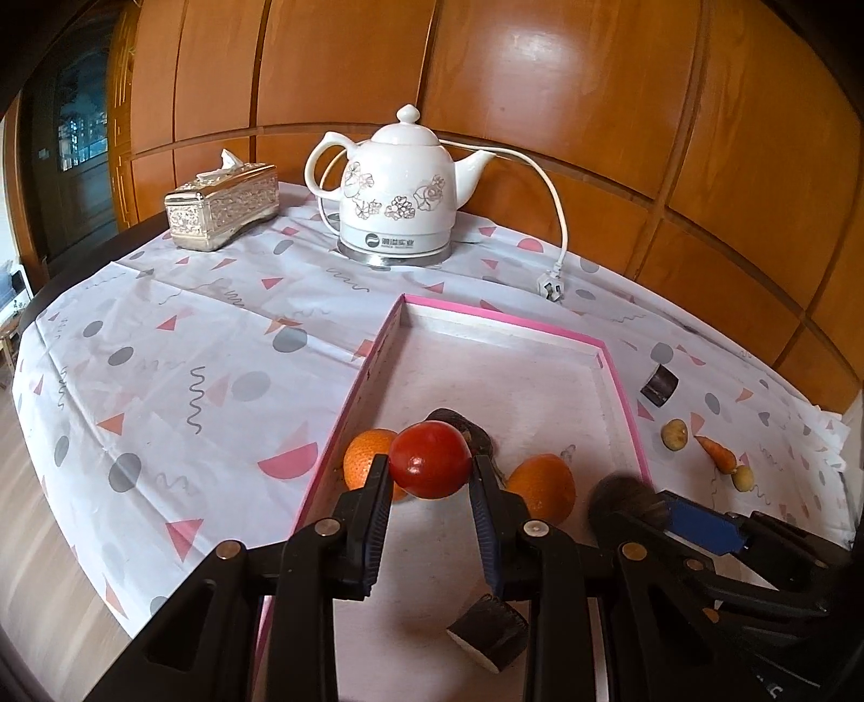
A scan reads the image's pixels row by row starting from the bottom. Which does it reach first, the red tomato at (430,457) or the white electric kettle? the red tomato
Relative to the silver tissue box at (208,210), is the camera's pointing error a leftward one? no
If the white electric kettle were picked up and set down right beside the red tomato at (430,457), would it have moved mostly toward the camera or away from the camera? toward the camera
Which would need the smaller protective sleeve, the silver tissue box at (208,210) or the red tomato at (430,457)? the red tomato
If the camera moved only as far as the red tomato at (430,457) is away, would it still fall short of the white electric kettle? yes
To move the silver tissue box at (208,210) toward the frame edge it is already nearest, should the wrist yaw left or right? right
